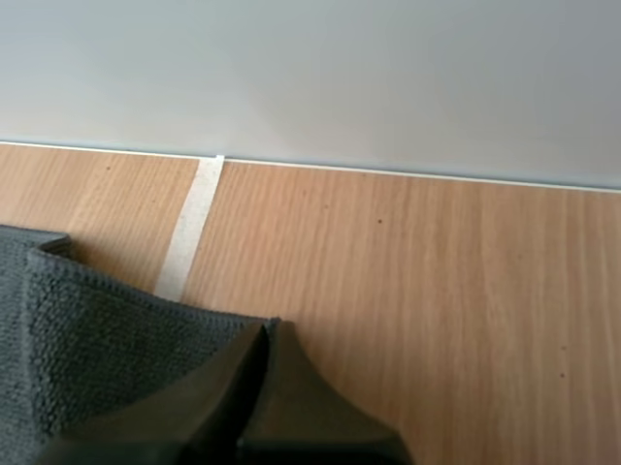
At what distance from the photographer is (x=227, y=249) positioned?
0.141 metres

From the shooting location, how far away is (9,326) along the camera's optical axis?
136mm

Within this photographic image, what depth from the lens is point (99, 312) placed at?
0.392ft

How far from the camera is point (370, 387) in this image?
0.114 m

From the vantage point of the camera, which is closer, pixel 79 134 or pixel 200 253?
pixel 200 253

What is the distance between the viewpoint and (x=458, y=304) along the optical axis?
0.117 m

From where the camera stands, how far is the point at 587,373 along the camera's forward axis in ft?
0.338

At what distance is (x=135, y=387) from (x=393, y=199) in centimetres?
10.5

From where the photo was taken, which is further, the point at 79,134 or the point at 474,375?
the point at 79,134

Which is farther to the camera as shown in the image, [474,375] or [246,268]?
[246,268]

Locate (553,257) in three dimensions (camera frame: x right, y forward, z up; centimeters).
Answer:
(7.4, 11.5, -0.7)

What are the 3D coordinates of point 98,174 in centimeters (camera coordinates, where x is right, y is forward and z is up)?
(-9.7, 16.7, 2.7)

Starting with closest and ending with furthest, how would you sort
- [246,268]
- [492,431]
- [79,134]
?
[492,431], [246,268], [79,134]

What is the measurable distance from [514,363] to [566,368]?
13 mm

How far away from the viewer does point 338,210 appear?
13.6 cm

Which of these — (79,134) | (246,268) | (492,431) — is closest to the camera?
(492,431)

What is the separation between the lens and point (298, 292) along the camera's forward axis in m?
0.129

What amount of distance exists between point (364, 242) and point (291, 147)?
46 mm

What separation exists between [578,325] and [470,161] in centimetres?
6.0

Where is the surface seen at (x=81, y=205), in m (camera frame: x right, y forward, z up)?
(-0.102, 0.163, 0.013)

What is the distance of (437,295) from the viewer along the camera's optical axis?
119 mm

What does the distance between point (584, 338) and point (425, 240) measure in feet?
0.172

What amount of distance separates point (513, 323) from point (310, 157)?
0.291 feet
